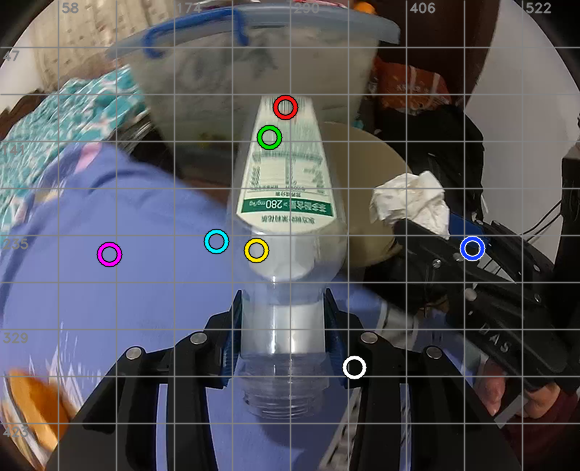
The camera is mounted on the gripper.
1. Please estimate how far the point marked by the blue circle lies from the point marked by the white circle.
9.3cm
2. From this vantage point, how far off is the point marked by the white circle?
6.5cm
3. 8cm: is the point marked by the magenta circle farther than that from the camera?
yes
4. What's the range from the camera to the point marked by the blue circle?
9.1cm
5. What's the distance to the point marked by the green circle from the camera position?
10.6cm
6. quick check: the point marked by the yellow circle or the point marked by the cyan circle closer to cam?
the point marked by the yellow circle
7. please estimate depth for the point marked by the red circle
11.9cm
